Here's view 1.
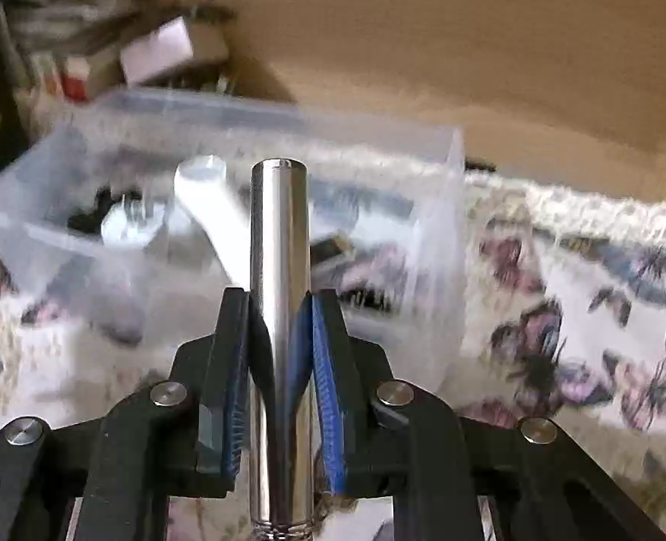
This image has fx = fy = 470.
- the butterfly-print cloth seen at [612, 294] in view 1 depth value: 28.3 cm
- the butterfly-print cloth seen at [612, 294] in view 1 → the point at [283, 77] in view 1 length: 33.2 cm
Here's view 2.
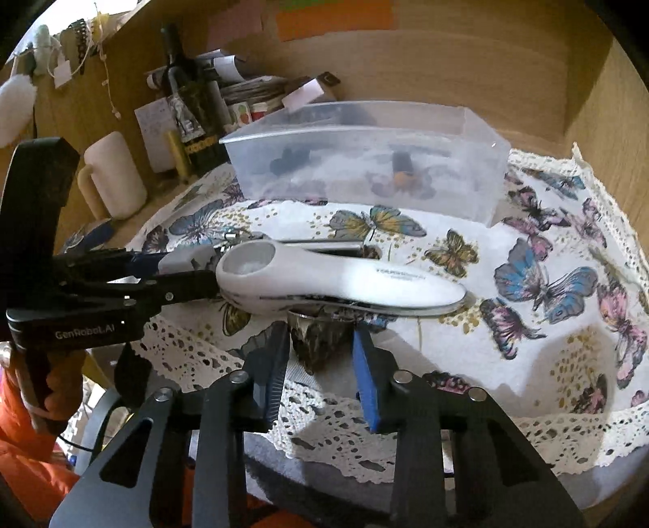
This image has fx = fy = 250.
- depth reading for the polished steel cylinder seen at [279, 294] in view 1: 11.3 cm
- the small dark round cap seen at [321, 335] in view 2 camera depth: 10.6 cm
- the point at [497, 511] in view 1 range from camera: 6.9 cm
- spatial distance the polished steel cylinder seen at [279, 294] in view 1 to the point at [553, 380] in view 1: 19.6 cm
